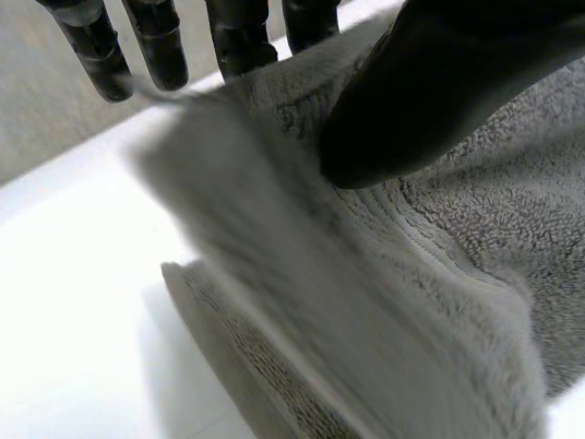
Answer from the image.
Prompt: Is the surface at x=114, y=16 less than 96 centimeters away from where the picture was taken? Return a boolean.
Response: True

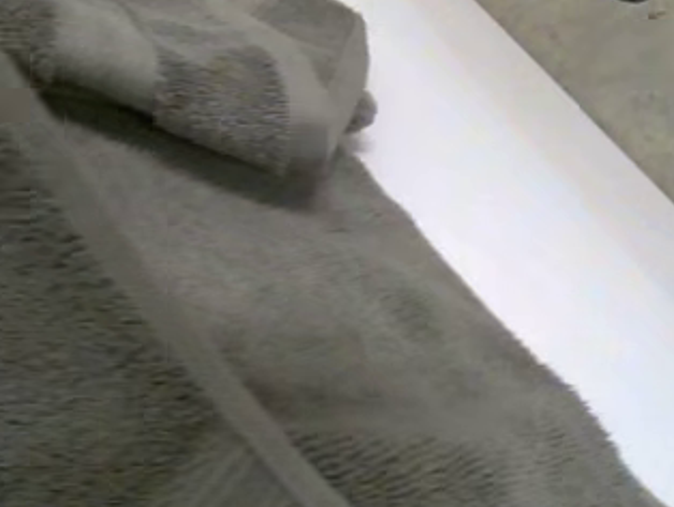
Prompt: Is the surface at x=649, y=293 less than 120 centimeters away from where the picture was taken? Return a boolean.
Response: True

